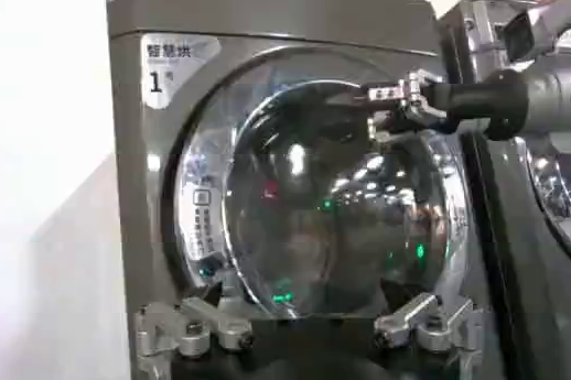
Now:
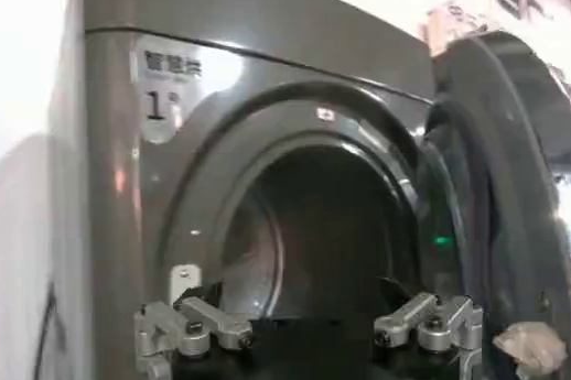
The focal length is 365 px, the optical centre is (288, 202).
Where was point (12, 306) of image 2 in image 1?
[115, 273]
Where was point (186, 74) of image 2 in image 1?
[178, 56]
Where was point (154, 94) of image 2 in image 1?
[155, 73]
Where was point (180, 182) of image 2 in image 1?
[178, 136]
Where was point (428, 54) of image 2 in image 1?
[429, 12]
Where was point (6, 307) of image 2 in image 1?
[110, 274]
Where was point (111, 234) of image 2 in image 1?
[130, 175]
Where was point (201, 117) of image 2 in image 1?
[192, 85]
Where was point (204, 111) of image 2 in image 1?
[194, 81]
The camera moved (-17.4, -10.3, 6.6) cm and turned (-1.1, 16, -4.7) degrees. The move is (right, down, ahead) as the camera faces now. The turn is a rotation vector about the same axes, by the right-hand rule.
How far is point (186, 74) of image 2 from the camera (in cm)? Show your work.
Match in image 1: (178, 56)
Lens distortion: small
With the camera's turn undone = (178, 56) rotated by (1.1, -16, 4.7) degrees = (67, 13)
Shift in x = 67 − 186 = -119 px
Pixels from centre = 67 − 288 = -221 px
Depth = (focal length × move right − pixels from centre × move ahead) / shift = (365 × (-17.4) − (-221) × 6.6) / (-119) = (-6351 − (-1458.6)) / (-119) = -4892.4 / (-119) = 41.1 cm
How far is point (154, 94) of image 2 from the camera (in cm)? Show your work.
Match in image 1: (155, 73)
Lens distortion: small
With the camera's turn undone = (155, 73) rotated by (1.1, -16, 4.7) degrees = (35, 27)
Shift in x = 35 − 154 = -119 px
Pixels from centre = 35 − 288 = -253 px
Depth = (focal length × move right − pixels from centre × move ahead) / shift = (365 × (-17.4) − (-253) × 6.6) / (-119) = (-6351 − (-1669.8)) / (-119) = -4681.2 / (-119) = 39.3 cm
